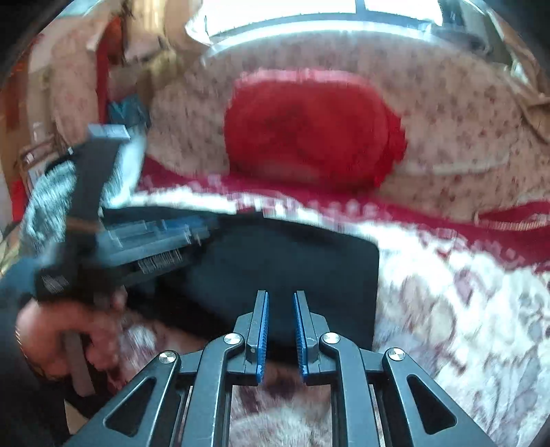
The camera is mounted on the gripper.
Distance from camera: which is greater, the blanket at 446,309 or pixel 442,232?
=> pixel 442,232
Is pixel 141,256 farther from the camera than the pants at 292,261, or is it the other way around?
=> the pants at 292,261
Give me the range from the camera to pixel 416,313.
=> approx. 140 millimetres
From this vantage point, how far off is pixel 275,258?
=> approx. 176 millimetres
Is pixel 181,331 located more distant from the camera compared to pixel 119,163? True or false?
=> false
